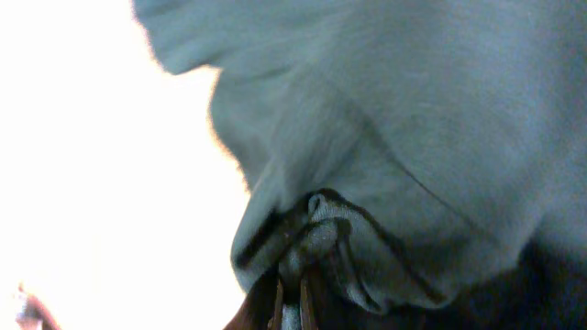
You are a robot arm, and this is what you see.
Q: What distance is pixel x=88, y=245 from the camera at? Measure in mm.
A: 411 millimeters or so.
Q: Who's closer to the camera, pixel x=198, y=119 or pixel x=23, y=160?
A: Pixel x=198, y=119, it seems.
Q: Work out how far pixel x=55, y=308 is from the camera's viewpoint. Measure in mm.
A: The depth is 574 millimeters.
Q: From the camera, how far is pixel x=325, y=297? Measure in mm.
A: I'd estimate 65 millimeters.
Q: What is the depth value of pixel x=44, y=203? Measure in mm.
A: Looks like 452 millimeters.
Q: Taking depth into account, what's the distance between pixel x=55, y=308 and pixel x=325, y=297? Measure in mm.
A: Close to 734 millimeters.
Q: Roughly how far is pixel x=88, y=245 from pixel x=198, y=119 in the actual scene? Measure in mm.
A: It's about 311 millimeters.
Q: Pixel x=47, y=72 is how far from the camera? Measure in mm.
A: Somewhere near 339 millimeters.
